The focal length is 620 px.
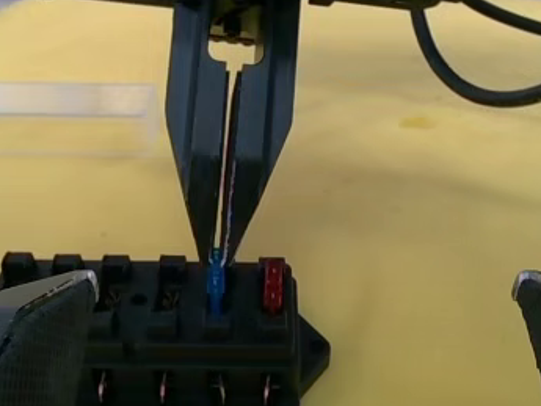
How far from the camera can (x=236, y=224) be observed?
164 mm

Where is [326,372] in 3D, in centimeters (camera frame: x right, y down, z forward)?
(1.7, 5.2, 18.8)

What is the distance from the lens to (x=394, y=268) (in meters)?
0.226

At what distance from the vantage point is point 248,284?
0.589ft

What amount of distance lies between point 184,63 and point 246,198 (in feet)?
0.125

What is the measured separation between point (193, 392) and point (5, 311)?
103 millimetres

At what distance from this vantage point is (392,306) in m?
0.210

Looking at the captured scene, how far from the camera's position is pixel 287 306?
17.3cm

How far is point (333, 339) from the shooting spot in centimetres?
19.9

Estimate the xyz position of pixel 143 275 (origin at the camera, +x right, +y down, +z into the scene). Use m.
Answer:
(-0.038, 0.021, 0.181)

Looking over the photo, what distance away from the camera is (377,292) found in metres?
0.216

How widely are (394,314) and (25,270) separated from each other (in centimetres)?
11.8

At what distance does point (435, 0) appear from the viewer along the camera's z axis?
174 mm

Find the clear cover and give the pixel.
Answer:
[61,118]

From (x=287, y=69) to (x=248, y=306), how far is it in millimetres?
65
